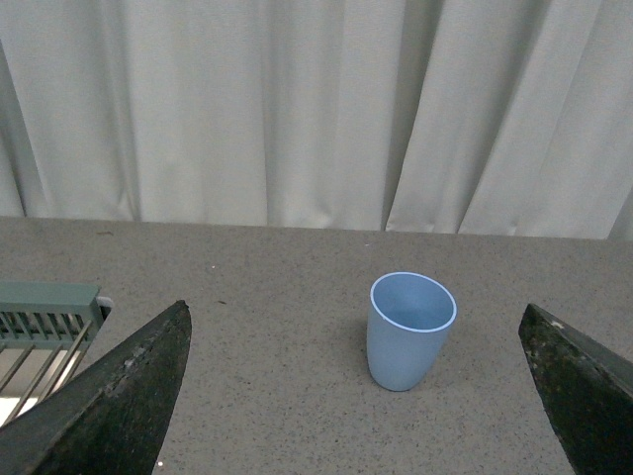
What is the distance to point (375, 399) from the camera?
396mm

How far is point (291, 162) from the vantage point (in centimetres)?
59.9

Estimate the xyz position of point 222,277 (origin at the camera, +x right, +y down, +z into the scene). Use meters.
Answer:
(-0.128, 0.046, 0.540)

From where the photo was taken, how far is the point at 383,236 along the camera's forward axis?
652 millimetres

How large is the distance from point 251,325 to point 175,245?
0.687 ft

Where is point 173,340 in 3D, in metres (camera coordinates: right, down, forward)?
(-0.032, 0.022, 0.088)

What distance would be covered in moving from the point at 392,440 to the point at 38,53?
61.8 cm

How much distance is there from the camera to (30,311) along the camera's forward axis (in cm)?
45.7

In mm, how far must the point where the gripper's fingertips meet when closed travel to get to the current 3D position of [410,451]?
312

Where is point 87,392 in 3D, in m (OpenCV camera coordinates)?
(-0.039, 0.026, 0.067)

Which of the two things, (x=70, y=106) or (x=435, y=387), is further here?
(x=70, y=106)

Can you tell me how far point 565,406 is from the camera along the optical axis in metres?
0.083

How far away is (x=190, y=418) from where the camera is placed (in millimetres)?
367

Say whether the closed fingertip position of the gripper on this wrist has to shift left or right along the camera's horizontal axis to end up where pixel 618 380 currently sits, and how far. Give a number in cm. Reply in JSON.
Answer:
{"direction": "right", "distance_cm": 4.6}

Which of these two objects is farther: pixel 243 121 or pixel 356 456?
pixel 243 121

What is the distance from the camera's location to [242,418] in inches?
14.58

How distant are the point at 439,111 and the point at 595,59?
21.4cm

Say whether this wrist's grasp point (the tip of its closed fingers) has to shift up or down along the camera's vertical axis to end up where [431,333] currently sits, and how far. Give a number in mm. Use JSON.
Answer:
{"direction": "down", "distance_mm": 55}

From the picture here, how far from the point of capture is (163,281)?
52.7 centimetres

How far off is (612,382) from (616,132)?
26.13 inches

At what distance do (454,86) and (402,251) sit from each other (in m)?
0.247

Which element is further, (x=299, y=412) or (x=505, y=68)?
(x=505, y=68)

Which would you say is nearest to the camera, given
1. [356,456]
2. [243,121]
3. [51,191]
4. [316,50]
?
[356,456]

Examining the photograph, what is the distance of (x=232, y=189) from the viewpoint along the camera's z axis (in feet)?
2.012

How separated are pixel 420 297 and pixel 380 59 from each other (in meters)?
0.313

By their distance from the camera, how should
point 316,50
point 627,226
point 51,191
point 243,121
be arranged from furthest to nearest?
point 627,226 → point 51,191 → point 243,121 → point 316,50

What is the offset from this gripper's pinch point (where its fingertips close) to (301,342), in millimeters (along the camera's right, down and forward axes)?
(-25, 92, 349)
